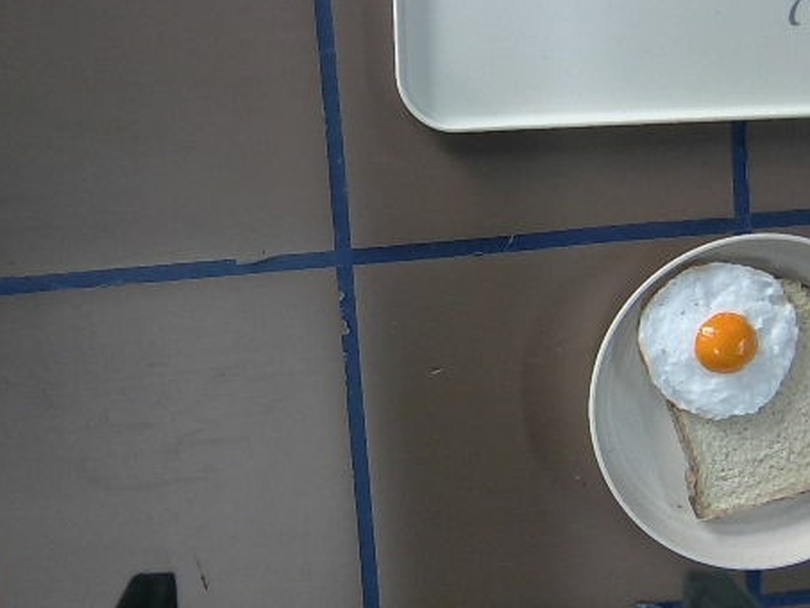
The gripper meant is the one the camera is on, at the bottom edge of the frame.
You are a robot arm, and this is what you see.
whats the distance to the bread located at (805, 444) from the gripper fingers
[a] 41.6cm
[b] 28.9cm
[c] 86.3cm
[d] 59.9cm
a
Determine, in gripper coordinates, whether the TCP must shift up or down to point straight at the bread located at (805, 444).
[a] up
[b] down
b
